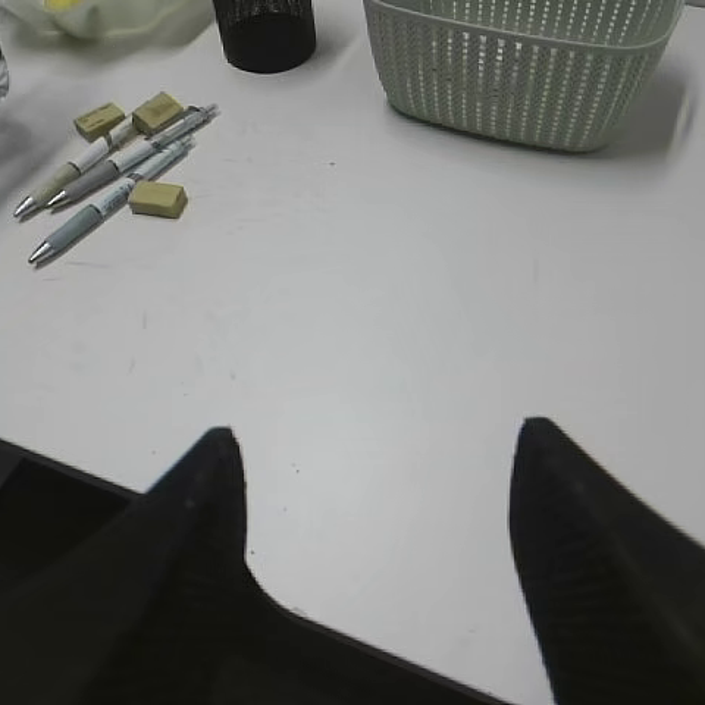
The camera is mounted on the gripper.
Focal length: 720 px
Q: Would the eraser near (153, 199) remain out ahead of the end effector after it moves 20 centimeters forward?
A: Yes
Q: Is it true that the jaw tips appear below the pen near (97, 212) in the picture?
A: Yes.
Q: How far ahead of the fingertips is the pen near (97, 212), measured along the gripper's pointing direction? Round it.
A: 38 centimeters forward.
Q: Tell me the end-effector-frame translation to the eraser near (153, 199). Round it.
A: It's 14 centimeters left, 5 centimeters down and 38 centimeters forward.
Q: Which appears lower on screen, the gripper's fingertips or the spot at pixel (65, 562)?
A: In the shot, the spot at pixel (65, 562) appears lower than the gripper's fingertips.
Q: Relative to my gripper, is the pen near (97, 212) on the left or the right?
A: Left, as far as I can tell.
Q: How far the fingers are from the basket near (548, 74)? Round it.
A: The gap is 40 centimeters.
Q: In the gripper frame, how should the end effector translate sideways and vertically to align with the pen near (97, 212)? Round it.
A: In the gripper's own frame, pointing the fingers straight at the pen near (97, 212) calls for a shift of 18 centimeters left and 6 centimeters down.
